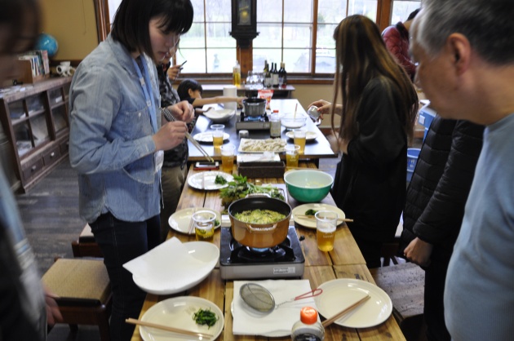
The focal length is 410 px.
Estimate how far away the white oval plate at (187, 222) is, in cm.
177.2
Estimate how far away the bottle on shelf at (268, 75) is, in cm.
527.0
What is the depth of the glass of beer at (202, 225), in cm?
161.8
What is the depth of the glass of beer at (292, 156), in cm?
242.0
